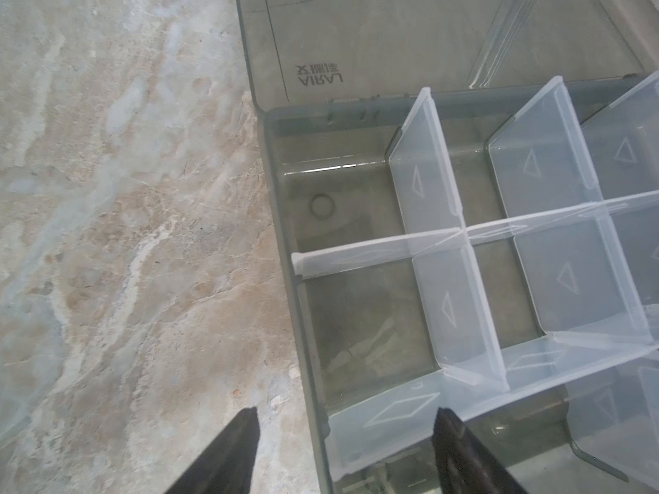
Lateral shift needed to align the end effector with the lid, in metres? Count right as positive.

0.094

How far back from the lens is the lid, in metres?

0.197

How far up or down in the gripper frame must the TCP shift to be aligned with the lid, in metres? Use signs: + is up.

0.123

